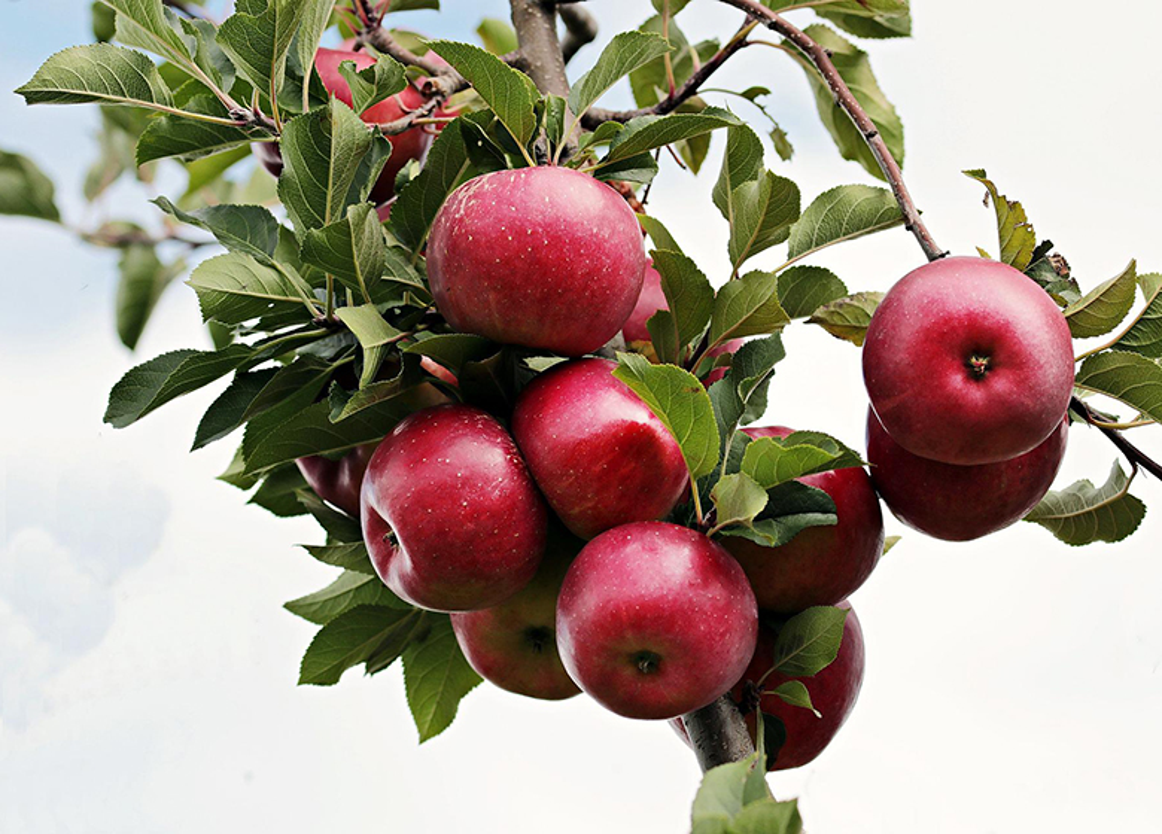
Hey, how wide's the dark red apple seen at (537, 259), in cm? Answer in JSON.
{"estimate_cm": 7.8}
Quick check: how far is the dark red apple seen at (537, 259) from the green leaf seen at (99, 79), in cm? Answer in JSON.
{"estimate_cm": 19.7}
